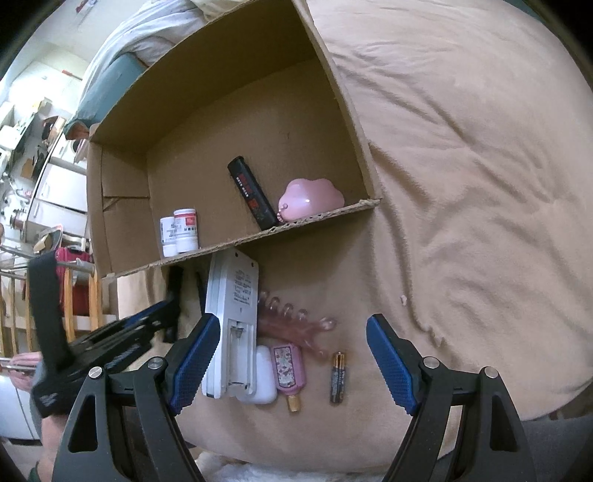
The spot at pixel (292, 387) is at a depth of 16.7 cm.
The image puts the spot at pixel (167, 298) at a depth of 21.1 cm.
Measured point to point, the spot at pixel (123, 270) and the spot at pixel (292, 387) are 23.1 cm apart.
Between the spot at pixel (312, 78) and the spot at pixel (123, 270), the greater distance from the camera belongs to the spot at pixel (123, 270).
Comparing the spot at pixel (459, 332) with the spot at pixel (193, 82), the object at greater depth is the spot at pixel (193, 82).
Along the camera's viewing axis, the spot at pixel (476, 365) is 11.9 cm out.
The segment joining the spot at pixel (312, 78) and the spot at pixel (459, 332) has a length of 26.3 cm.
